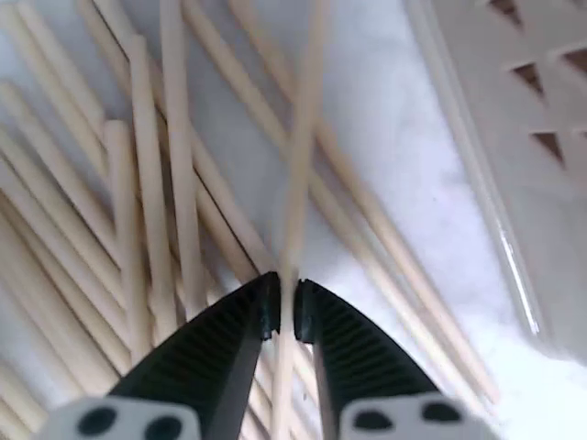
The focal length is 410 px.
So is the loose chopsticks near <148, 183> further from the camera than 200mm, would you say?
no
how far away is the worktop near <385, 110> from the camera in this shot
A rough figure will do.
about 129mm
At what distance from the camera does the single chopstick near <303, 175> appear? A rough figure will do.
about 130mm
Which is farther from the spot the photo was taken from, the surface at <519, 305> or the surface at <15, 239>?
the surface at <519, 305>
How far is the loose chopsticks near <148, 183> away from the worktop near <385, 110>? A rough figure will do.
about 76mm
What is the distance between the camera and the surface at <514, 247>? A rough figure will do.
about 142mm
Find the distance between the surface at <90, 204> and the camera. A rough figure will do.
about 123mm
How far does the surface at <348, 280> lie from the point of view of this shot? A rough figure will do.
about 141mm
